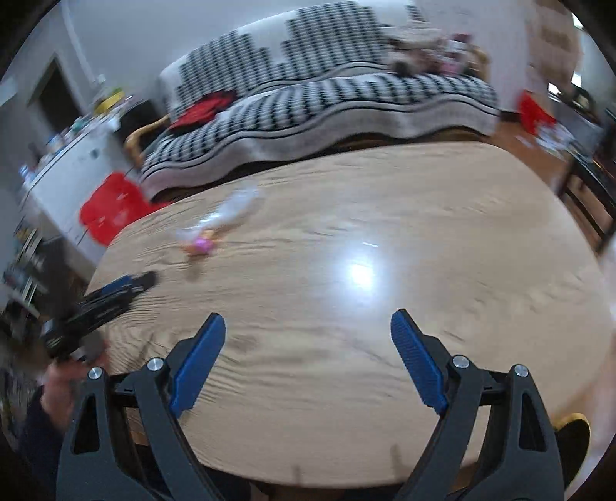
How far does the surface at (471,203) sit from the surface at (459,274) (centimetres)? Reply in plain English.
I get 13.6 centimetres.
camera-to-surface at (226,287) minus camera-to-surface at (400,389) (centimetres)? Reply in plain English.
About 13.5 centimetres further away.
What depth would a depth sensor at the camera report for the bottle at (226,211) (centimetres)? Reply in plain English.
Around 43.8 centimetres.
